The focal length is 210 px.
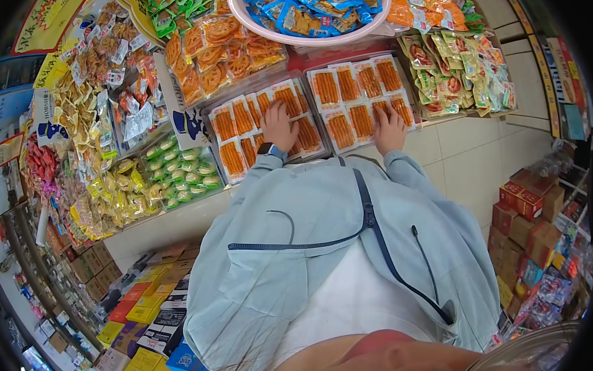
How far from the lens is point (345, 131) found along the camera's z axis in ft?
1.802

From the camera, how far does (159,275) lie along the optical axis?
46.42 inches

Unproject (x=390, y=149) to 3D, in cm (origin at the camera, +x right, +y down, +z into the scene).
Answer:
(25.8, -10.1, 53.3)

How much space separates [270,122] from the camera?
524mm

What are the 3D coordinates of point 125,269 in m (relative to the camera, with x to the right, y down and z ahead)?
(-2.150, 1.030, 1.834)

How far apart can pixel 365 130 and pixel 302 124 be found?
6.95 inches

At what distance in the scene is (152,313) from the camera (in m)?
0.736

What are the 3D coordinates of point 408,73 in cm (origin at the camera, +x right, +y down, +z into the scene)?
(32.4, -32.1, 47.6)

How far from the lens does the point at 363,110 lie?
54.4 cm

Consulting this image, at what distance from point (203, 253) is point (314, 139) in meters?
0.433

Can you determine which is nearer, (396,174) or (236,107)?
(396,174)

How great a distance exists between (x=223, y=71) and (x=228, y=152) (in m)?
0.227

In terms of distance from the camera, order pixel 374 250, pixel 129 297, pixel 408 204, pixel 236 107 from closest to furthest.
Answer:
pixel 374 250 < pixel 408 204 < pixel 236 107 < pixel 129 297

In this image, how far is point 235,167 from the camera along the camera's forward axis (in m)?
0.563

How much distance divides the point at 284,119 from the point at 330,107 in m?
0.128

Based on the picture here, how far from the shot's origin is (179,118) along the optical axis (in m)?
0.451

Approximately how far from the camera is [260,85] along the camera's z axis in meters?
0.544

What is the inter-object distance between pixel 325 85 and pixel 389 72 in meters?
0.202

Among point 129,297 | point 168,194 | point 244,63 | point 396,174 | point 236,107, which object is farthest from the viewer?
point 129,297

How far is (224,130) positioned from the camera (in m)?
0.554

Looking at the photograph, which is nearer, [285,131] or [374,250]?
[374,250]

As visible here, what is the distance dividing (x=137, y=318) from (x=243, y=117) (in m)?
1.159

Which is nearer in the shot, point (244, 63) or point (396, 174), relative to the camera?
point (244, 63)
